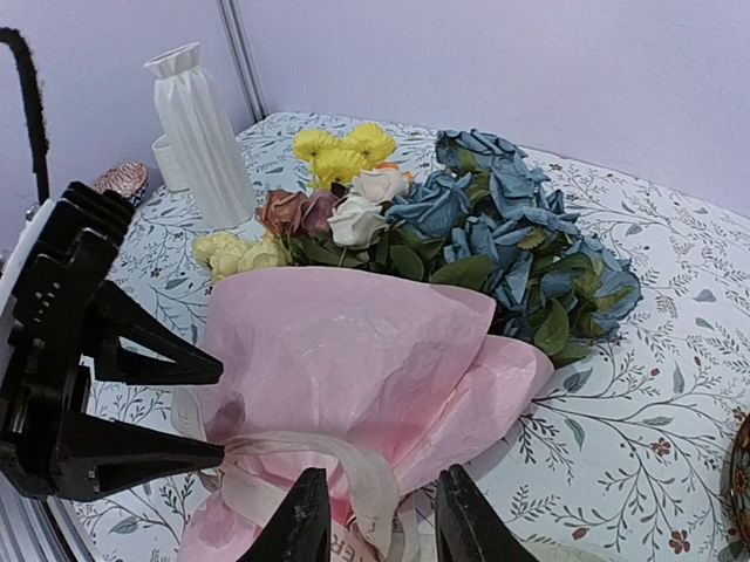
Suppose the vase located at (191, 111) and the yellow bloom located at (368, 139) trade spots. Would the vase then be the one farther left in the image? Return JSON.
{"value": "no"}

If the camera pans steadily, which direction, left or right, makes the vase drop out of view soonest? Return JSON.
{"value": "right"}

